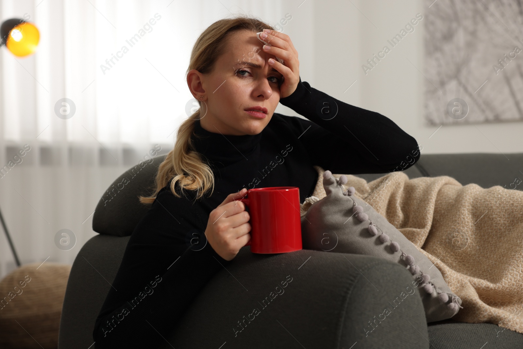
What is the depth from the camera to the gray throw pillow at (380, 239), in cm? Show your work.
Edge pixels: (309, 197), (435, 321)
Real span across the line of sight ≈ 32.8 cm
Apparent span = √((435 − 309)² + (321 − 197)²) = 177 px
Focal length ≈ 410 px
Distance = focal length × real span / apparent span = 410 × 32.8 / 177 = 76.0 cm
